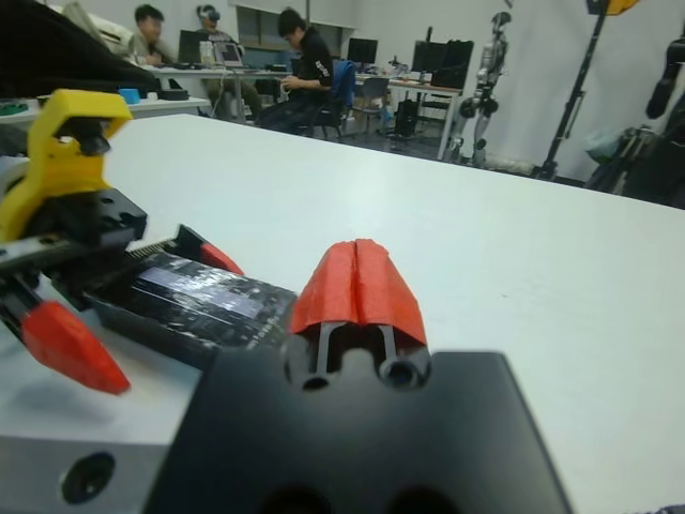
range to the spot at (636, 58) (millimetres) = 2307
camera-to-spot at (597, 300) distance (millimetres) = 271
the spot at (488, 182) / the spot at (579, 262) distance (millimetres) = 284
